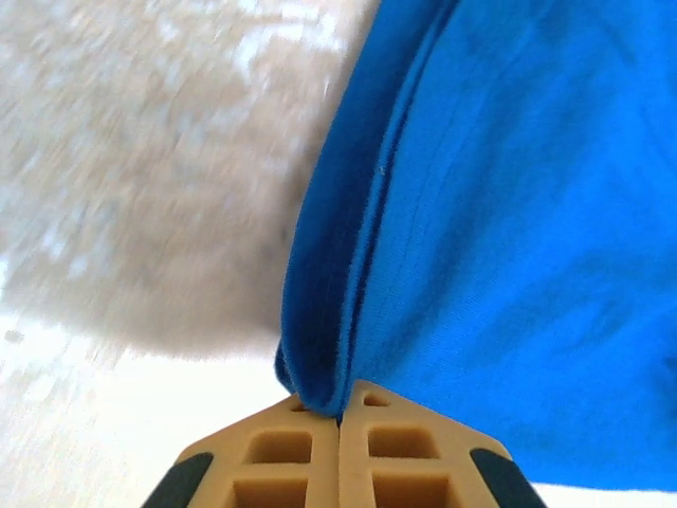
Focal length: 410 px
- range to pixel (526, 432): 14.6cm
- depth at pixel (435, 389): 12.5cm
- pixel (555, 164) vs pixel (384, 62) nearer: Pixel (384, 62)
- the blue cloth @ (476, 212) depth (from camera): 11.5cm
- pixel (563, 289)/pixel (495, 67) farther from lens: Pixel (563, 289)
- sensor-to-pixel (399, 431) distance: 7.1cm
